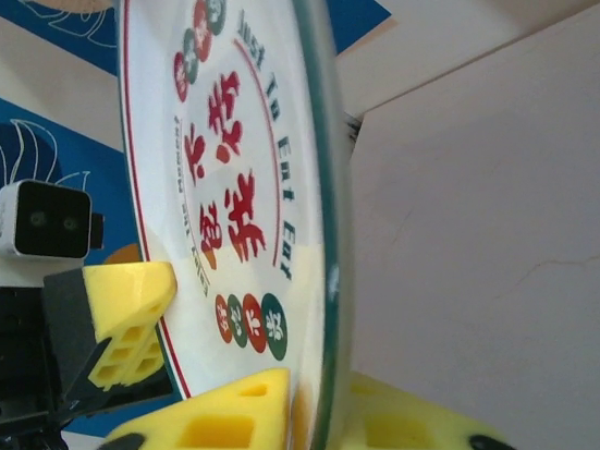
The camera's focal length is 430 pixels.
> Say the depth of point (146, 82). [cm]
17 centimetres
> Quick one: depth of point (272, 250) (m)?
0.10 metres
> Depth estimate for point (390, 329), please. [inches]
21 inches
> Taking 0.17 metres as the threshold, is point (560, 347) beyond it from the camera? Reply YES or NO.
YES
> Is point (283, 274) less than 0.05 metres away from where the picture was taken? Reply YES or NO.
NO
